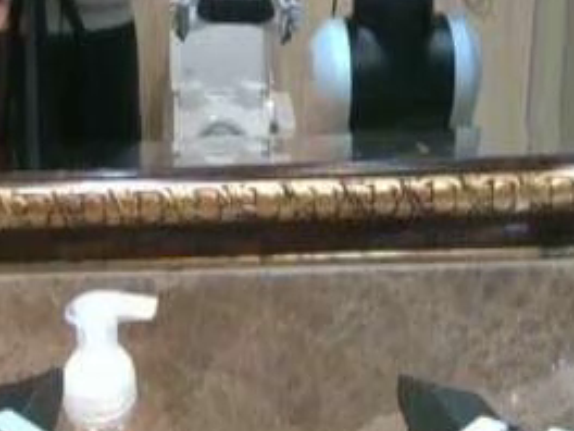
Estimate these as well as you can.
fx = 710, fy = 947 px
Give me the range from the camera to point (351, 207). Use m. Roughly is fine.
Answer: About 0.40 m
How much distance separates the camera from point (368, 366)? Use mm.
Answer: About 431 mm
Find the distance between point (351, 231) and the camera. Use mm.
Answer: About 411 mm
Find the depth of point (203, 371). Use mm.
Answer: About 423 mm
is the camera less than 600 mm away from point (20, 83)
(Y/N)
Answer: N
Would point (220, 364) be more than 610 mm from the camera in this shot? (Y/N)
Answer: N
